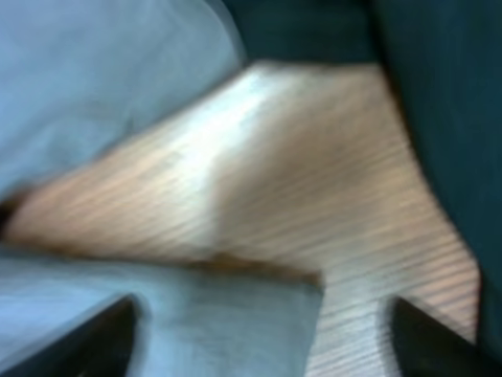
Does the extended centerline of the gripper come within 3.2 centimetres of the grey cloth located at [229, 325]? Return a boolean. False
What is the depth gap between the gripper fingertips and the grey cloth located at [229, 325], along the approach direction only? 6.0 centimetres.
